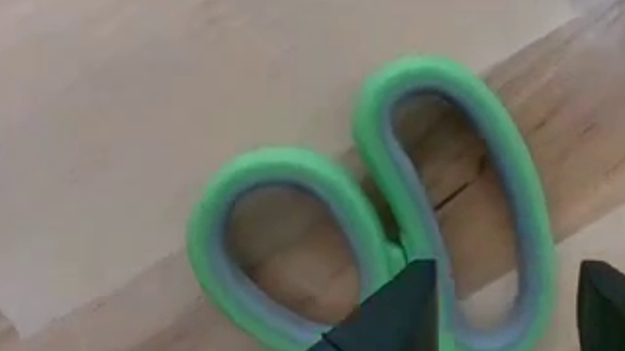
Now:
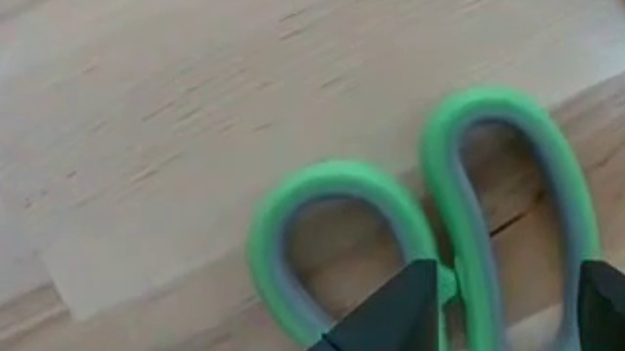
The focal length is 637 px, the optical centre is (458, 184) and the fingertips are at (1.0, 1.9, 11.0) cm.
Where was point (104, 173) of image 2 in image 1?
[32, 183]
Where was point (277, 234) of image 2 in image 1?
[216, 229]
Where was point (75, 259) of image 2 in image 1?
[13, 273]
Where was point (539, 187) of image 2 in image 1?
[481, 154]
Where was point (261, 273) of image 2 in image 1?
[204, 270]
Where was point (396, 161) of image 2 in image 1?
[330, 142]
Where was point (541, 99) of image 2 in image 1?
[473, 64]
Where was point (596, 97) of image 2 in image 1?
[530, 57]
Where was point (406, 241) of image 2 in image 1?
[348, 223]
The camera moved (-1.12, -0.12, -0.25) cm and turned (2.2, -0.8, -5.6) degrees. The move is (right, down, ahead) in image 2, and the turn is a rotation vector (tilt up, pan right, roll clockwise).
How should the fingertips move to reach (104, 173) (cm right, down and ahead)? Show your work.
In image 1: (32, 183)
Lens distortion: small
Without the rotation = (32, 183) rotated by (-2.2, 0.8, 5.6) degrees = (46, 167)
Disparity in x = 46 − 104 = -58 px
Pixels from centre = 46 − 458 = -412 px
Depth = (focal length × move right − pixels from centre × move ahead) ÷ disparity = (637 × (-1.12) − (-412) × (-0.25)) ÷ (-58) = (-713.44 − 103) ÷ (-58) = -816.44 ÷ (-58) = 14.1 cm
Right of the camera = (x − centre x) × depth ÷ focal length = (104 − 458) × 14.1 ÷ 637 = -7.8 cm
Down from the camera = (y − centre y) × depth ÷ focal length = (173 − 184) × 14.1 ÷ 637 = -0.2 cm
Offset = (right, down, depth) − fingertips = (-7.8, -0.2, 14.1) − (1.0, 1.9, 11.0) = (-8.8, -2.1, 3.1) cm
Between the fingers? no
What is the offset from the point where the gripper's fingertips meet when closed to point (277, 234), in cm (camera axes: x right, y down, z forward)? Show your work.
In image 1: (216, 229)
Lens distortion: small
Without the rotation = (216, 229) rotated by (-2.2, 0.8, 5.6) degrees = (221, 230)
Disparity in x = 221 − 277 = -56 px
Pixels from centre = 221 − 458 = -237 px
Depth = (focal length × move right − pixels from centre × move ahead) ÷ disparity = (637 × (-1.12) − (-237) × (-0.25)) ÷ (-56) = (-713.44 − 59.25) ÷ (-56) = -772.69 ÷ (-56) = 13.8 cm
Right of the camera = (x − centre x) × depth ÷ focal length = (277 − 458) × 13.8 ÷ 637 = -3.9 cm
Down from the camera = (y − centre y) × depth ÷ focal length = (234 − 184) × 13.8 ÷ 637 = 1.1 cm
Offset = (right, down, depth) − fingertips = (-3.9, 1.1, 13.8) − (1.0, 1.9, 11.0) = (-4.9, -0.8, 2.8) cm
Between the fingers? no
